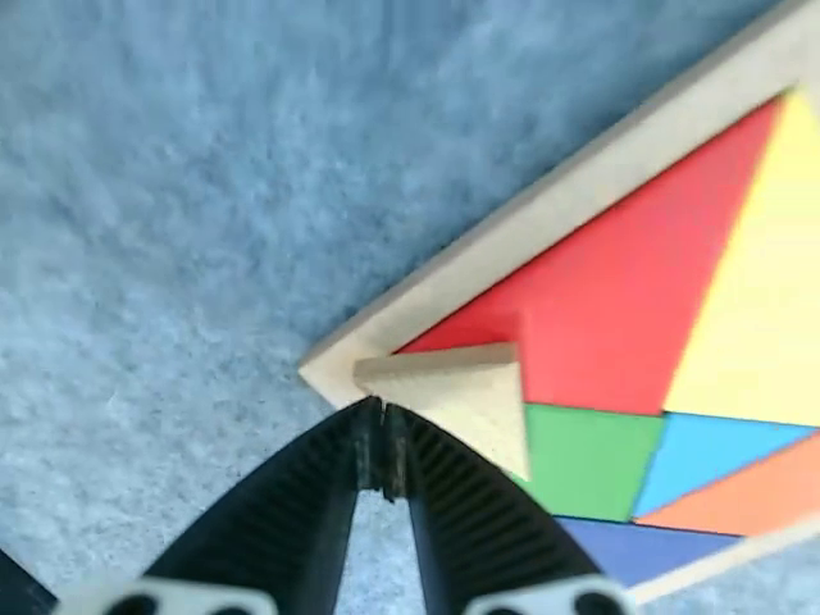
Q1. If a detector's box for the green square landed squarely on the plain wood-coloured triangle @ (465, 390), is the box displaced to the right or left of where it belongs?
A1. left

Q2. If you spun the picture half a turn, which of the red triangle @ (598, 313) or the green square would sit higher in the frame?
A2. the green square

Q3. Would the green square survive a crop that discards the left half of the image?
A3. yes

Q4. To approach the yellow triangle @ (750, 361) from the side facing the plain wood-coloured triangle @ (465, 390), do I come in from the right or left, in the camera view?
A4. left

Q5. With columns numbered from the right edge, is the column shift that would bring the yellow triangle @ (750, 361) to the centre negative or positive?
A5. positive

